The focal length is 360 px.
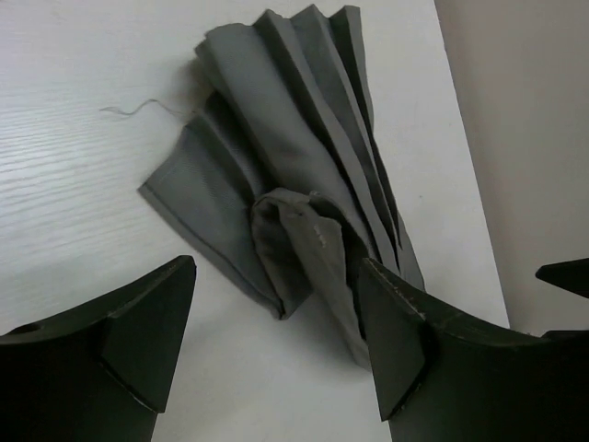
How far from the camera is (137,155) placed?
245 mm

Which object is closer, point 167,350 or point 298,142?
point 167,350

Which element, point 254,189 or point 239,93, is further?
point 254,189

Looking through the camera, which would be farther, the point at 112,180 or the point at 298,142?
the point at 298,142

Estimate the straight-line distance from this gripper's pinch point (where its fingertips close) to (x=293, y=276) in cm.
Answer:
16.1

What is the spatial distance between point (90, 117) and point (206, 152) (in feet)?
0.260

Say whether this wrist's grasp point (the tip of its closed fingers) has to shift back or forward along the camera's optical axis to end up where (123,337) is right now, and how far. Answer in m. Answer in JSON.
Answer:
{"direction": "back", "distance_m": 0.061}

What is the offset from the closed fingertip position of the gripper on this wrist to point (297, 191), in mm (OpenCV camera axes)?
(13, -41, 120)

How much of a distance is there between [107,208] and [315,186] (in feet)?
0.466

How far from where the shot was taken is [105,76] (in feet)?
0.770

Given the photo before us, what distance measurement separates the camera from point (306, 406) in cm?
32.4

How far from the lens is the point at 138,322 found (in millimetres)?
97

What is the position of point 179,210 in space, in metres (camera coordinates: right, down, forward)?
(-0.077, -0.010, 0.257)

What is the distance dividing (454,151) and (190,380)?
509 millimetres

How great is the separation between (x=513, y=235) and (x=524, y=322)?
16.8 cm

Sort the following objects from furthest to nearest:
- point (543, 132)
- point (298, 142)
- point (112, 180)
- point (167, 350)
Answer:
point (543, 132), point (298, 142), point (112, 180), point (167, 350)

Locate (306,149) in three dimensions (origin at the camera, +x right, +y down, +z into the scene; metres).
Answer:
(0.014, -0.054, 0.262)

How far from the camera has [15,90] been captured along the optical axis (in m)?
0.203

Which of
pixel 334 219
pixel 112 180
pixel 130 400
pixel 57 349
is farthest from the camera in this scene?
pixel 112 180

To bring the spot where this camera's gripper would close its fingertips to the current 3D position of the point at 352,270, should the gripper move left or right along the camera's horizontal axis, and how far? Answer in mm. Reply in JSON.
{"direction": "right", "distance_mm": 48}

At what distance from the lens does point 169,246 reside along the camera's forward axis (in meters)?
0.255

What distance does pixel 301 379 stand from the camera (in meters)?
0.323

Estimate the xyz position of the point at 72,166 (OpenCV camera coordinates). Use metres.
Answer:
(-0.131, -0.036, 0.219)

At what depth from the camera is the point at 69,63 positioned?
222 mm

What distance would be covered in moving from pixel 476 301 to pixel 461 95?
0.338 metres

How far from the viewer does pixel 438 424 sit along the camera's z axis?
0.074m

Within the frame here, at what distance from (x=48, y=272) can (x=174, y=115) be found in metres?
0.134
